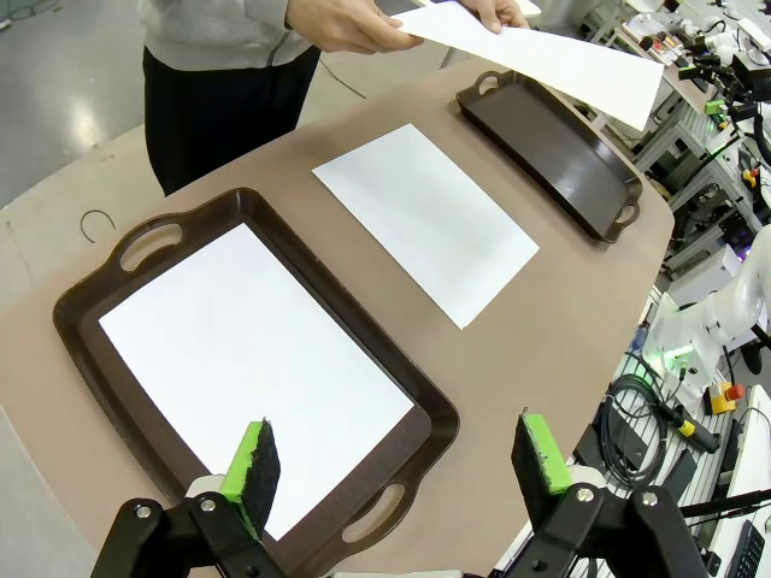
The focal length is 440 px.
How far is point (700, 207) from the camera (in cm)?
205.7
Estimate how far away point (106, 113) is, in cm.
157.1
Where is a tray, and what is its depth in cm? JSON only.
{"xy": [563, 155], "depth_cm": 79.1}
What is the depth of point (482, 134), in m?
0.74
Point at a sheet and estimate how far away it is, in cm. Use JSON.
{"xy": [431, 217], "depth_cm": 61.2}
